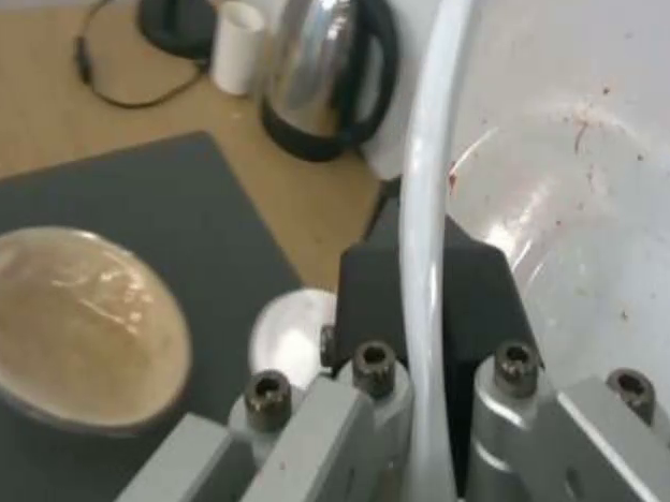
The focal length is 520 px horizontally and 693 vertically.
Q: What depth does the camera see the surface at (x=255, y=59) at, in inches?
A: 32.7 inches.
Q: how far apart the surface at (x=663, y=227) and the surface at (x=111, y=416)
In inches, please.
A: 17.6 inches.
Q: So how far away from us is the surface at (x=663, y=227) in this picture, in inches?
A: 6.9 inches.
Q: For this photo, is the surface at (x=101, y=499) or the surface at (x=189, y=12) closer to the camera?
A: The surface at (x=101, y=499).
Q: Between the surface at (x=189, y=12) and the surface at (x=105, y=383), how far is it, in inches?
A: 22.4 inches.
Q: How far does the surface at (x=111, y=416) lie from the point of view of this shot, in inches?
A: 18.7 inches.
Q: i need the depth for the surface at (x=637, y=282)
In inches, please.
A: 6.9 inches.
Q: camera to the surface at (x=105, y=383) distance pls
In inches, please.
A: 19.9 inches.
